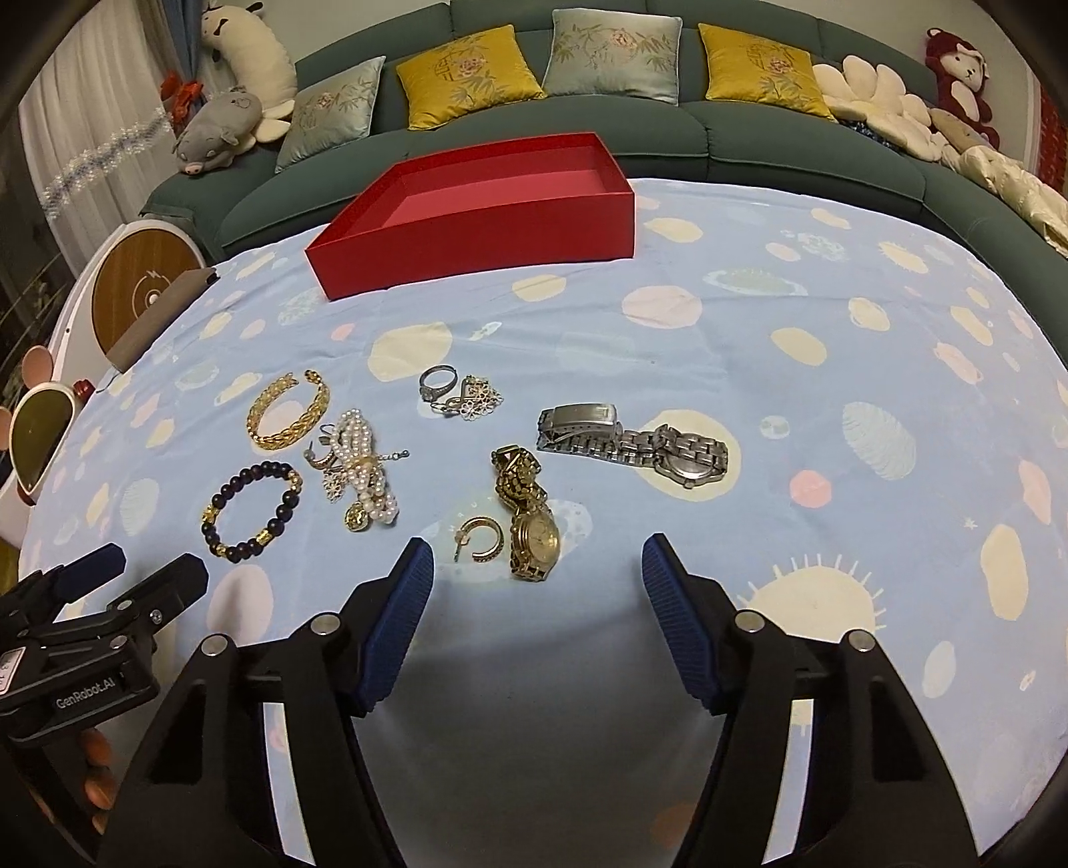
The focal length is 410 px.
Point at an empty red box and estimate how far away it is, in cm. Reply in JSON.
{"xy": [481, 213], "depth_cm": 23.7}
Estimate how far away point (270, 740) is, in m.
0.100
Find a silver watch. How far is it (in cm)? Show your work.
Location: (635, 443)
Endpoints: (539, 418), (728, 467)
Span in pixels = sqrt((728 - 539)^2 + (467 - 418)^2) = 195 px
Actual span ≈ 7.9 cm
Depth = focal length * actual span / span in pixels = 410 * 7.9 / 195 = 16.6 cm
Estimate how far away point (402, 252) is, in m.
0.257
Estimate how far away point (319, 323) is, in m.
0.271
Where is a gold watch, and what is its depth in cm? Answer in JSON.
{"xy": [530, 521], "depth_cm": 13.7}
